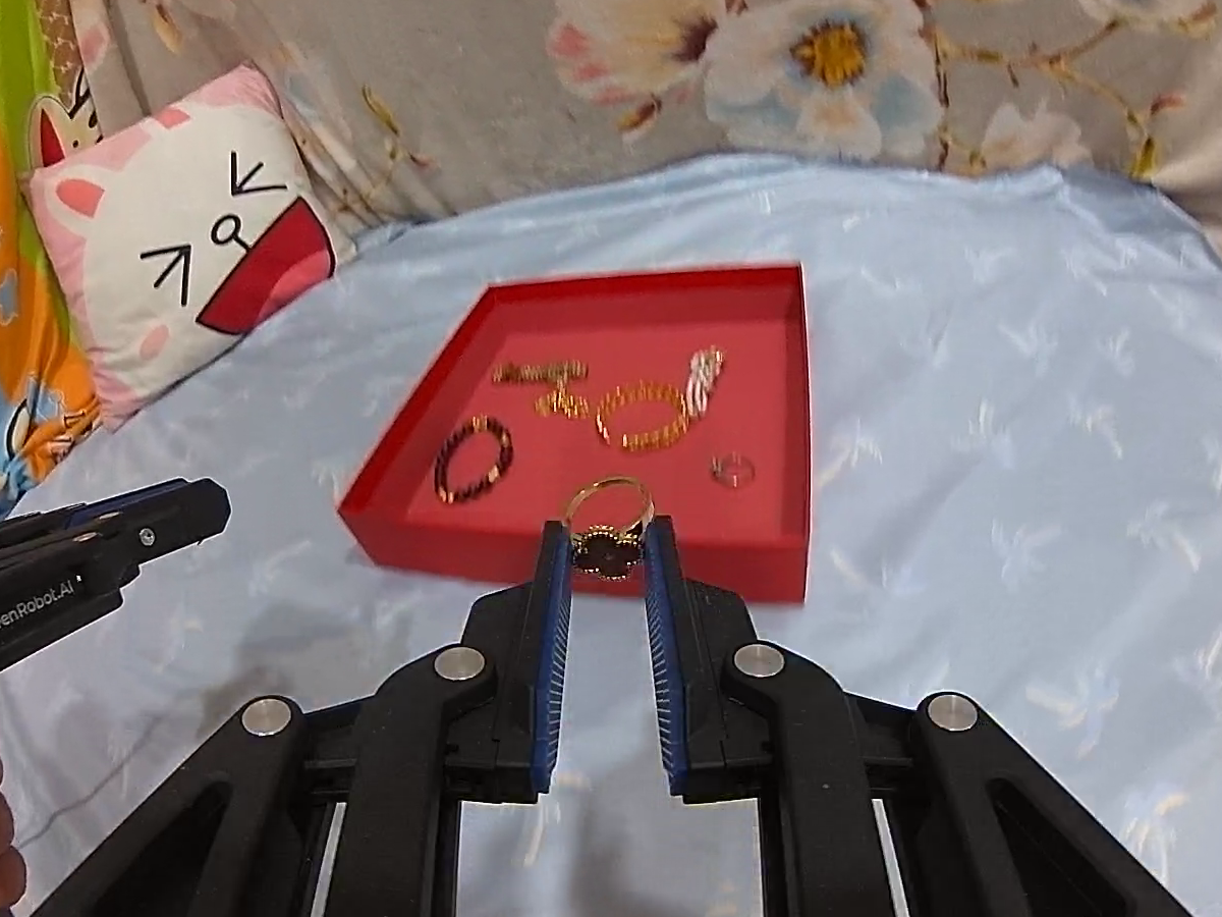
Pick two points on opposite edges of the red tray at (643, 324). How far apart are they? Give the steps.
Actual span ≈ 25.5 cm
Edge pixels: (391, 423), (809, 435)
Span in the image = √((809 - 391)² + (435 - 423)²) = 418 px
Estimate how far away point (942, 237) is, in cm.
45.6
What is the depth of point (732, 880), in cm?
18.0
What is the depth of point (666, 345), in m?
0.46
